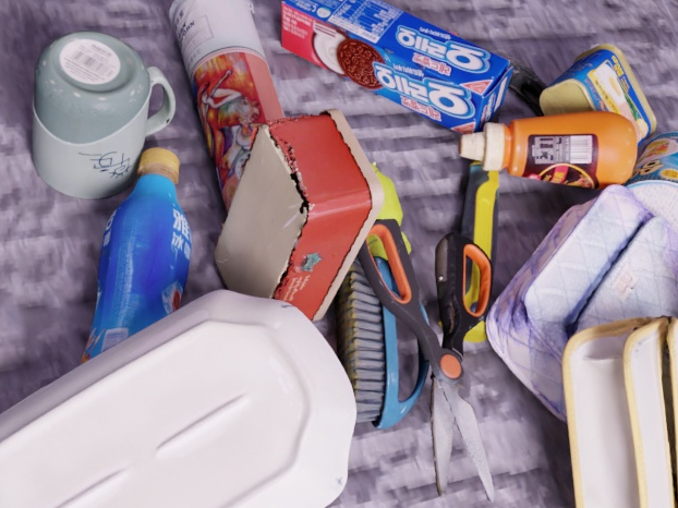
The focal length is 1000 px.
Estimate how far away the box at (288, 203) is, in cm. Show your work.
Edge pixels: (338, 110), (265, 298)
Actual size ≈ 14.4 cm
Size in the image = sqrt((338 - 265)^2 + (298 - 110)^2) = 202 px
Depth = focal length * actual size / size in the image = 1000 * 14.4 / 202 = 71.3 cm
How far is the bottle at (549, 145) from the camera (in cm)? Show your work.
Edge pixels: (459, 149), (638, 150)
Actual size ≈ 15.4 cm
Size in the image = sqrt((638 - 459)^2 + (150 - 149)^2) = 179 px
Depth = focal length * actual size / size in the image = 1000 * 15.4 / 179 = 86.0 cm
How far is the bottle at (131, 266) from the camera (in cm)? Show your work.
Edge pixels: (157, 146), (126, 339)
Actual size ≈ 14.1 cm
Size in the image = sqrt((157 - 126)^2 + (339 - 146)^2) = 195 px
Depth = focal length * actual size / size in the image = 1000 * 14.1 / 195 = 72.3 cm
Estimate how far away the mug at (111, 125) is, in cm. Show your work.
Edge pixels: (100, 32), (100, 199)
Actual size ≈ 12.7 cm
Size in the image = 199 - 32 = 167 px
Depth = focal length * actual size / size in the image = 1000 * 12.7 / 167 = 76.0 cm
